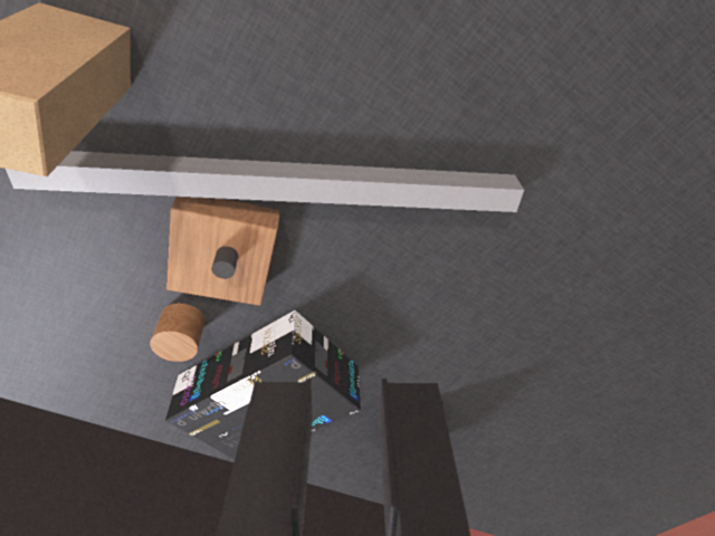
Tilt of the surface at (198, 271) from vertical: 90 degrees
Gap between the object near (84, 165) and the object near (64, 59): 4 cm
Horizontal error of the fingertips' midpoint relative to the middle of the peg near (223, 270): 9 cm
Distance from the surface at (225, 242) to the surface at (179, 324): 8 cm
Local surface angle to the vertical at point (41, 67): 0 degrees
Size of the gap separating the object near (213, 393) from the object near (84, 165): 10 cm
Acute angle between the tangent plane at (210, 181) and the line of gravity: 90 degrees
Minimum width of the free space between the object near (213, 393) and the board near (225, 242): 3 cm
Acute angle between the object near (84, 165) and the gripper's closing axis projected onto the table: 3 degrees
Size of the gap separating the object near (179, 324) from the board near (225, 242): 3 cm
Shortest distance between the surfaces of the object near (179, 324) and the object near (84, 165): 10 cm
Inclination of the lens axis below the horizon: 50 degrees
